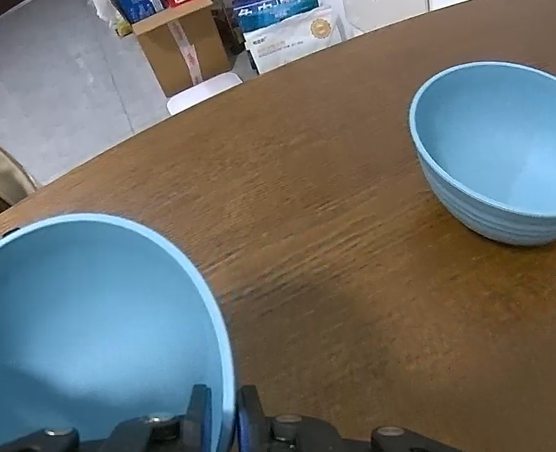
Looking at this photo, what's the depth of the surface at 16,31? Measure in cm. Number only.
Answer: 316.0
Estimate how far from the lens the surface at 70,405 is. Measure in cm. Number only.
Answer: 17.9
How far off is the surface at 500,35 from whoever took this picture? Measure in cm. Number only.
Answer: 46.1
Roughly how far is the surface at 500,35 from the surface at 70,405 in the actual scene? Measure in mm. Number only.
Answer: 534
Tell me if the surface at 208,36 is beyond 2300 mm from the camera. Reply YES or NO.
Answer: NO.
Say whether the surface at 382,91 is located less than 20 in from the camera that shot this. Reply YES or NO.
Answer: YES.
